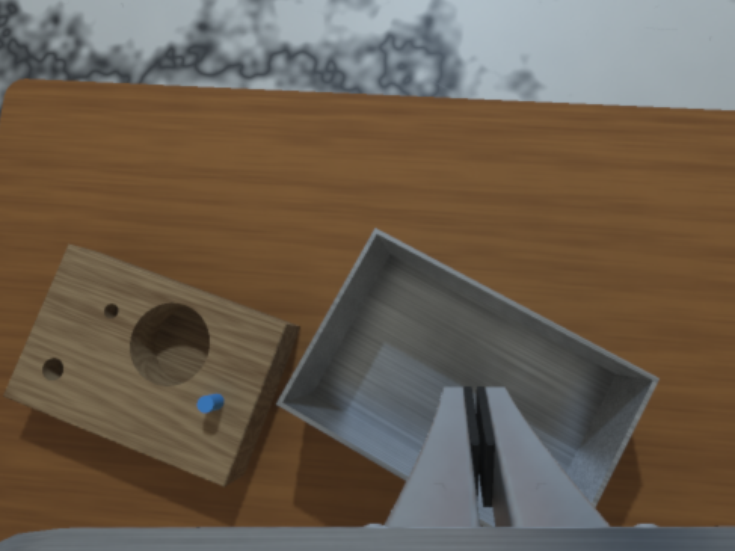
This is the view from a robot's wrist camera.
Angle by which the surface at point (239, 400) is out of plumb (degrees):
90
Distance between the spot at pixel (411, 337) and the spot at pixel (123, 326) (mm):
112
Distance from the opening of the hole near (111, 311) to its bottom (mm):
6
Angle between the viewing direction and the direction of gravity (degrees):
12
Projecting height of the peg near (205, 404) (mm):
9
